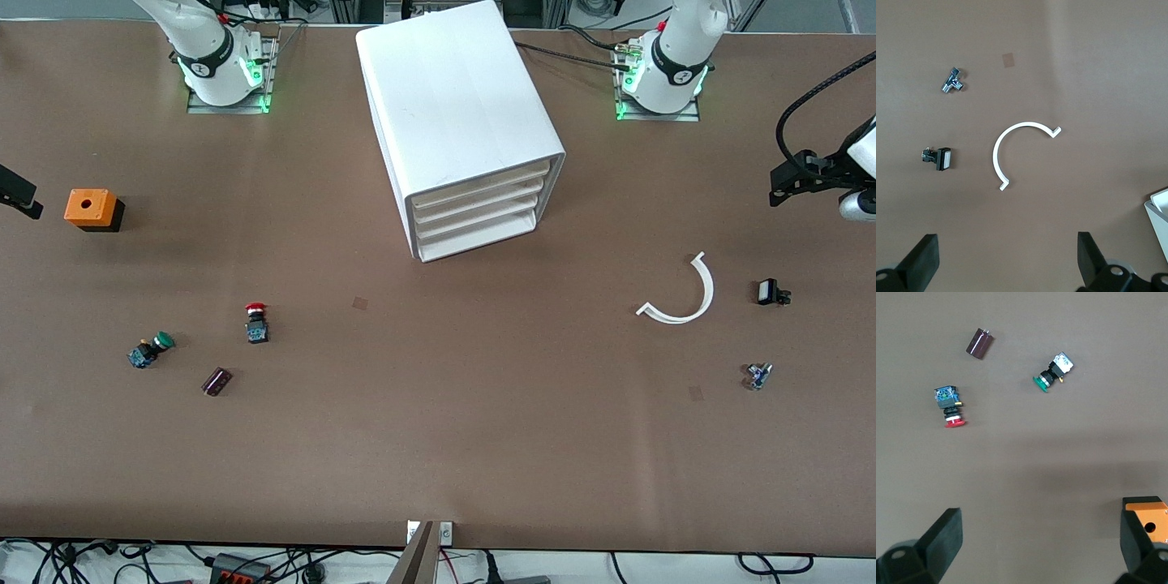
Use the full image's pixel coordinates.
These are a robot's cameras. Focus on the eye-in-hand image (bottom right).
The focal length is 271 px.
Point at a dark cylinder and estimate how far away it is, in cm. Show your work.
Pixel: (980, 344)
Endpoints: (973, 356), (987, 332)
Span in the image = sqrt((987 - 973)^2 + (356 - 332)^2) = 28 px
Real span ≈ 5.3 cm
Depth = focal length * real span / span in the image = 271 * 5.3 / 28 = 51.3 cm
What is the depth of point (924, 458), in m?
0.560
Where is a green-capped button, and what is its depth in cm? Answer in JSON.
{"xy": [1053, 373], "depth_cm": 51.4}
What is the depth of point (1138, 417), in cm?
54.5
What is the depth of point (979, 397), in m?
0.544
